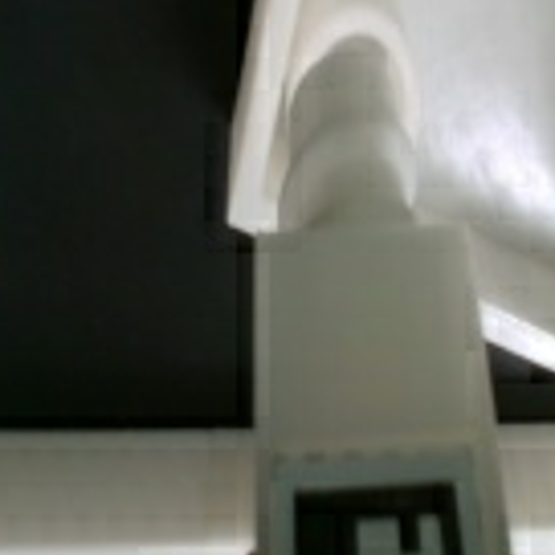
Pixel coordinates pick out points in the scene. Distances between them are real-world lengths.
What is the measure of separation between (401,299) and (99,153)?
0.432 ft

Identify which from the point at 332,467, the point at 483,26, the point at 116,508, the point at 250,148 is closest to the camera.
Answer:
the point at 332,467

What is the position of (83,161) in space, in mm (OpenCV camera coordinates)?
(-55, -19, 192)

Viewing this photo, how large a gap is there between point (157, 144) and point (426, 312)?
126 mm

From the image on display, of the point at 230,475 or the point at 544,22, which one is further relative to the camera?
the point at 230,475

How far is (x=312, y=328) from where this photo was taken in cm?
7.9

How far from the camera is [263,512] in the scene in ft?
0.24

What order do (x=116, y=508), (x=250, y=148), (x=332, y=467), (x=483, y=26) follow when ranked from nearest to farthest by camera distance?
(x=332, y=467)
(x=250, y=148)
(x=483, y=26)
(x=116, y=508)

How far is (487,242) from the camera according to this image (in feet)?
0.66

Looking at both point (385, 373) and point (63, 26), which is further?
point (63, 26)

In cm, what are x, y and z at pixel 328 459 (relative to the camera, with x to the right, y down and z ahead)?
(0.6, 1.2, 7.4)

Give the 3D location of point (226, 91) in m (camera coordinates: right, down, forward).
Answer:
(-0.014, -0.030, 0.186)

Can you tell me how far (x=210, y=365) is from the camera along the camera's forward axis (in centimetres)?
21.6

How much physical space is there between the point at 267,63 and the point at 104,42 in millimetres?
54

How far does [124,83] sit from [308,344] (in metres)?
0.12

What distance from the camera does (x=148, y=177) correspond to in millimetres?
194

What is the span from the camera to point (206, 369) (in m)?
0.22

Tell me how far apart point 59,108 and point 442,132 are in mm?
110

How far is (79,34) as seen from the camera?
0.18 m

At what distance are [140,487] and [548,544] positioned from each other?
13.5cm

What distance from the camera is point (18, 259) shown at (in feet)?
0.66

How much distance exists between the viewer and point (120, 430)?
0.731 feet

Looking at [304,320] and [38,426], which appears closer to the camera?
[304,320]
